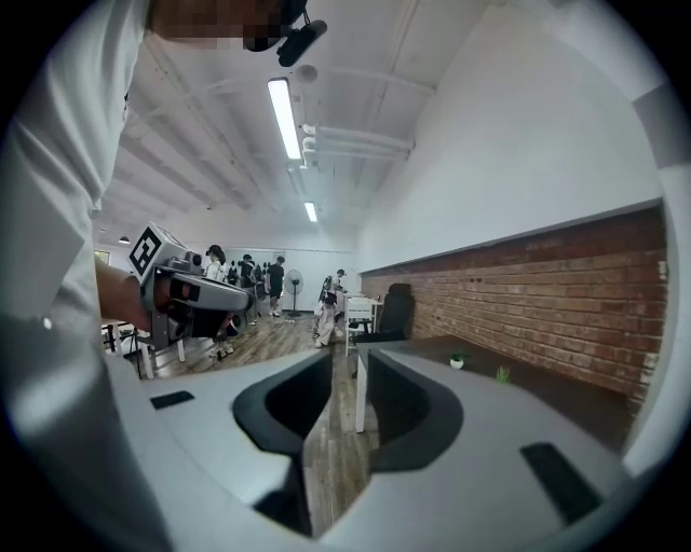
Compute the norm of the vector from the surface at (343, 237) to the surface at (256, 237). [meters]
Looks like 3.045 meters.
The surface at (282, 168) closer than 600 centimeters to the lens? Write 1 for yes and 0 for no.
1
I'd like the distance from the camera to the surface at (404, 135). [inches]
That's 73.6 inches.
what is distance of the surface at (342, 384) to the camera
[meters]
It's about 1.618 meters away.
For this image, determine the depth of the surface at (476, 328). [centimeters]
Its depth is about 94.2 centimeters.
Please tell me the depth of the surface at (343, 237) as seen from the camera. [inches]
215.9 inches.
